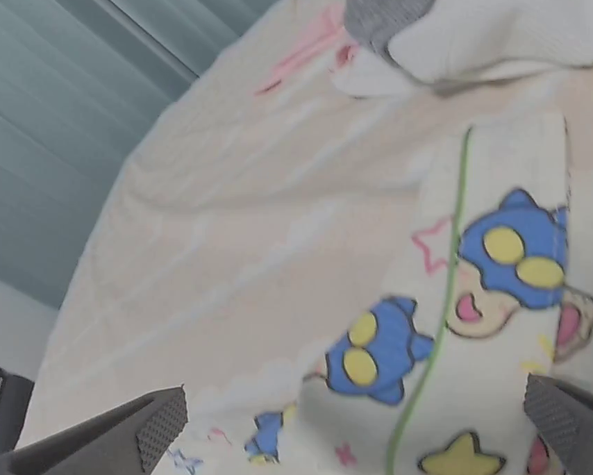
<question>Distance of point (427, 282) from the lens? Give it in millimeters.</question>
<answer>Maybe 119 mm.</answer>
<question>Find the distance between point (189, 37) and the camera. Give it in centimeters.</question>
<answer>I'd say 111.1 cm.</answer>
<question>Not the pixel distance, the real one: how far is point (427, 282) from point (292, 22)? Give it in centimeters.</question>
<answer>My estimate is 59.0 cm.</answer>
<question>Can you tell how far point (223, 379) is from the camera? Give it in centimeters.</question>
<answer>The camera is 19.6 cm from point (223, 379).</answer>
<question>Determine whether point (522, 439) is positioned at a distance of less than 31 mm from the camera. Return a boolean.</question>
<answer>False</answer>
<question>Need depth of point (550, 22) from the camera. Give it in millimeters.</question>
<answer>118 mm or so.</answer>
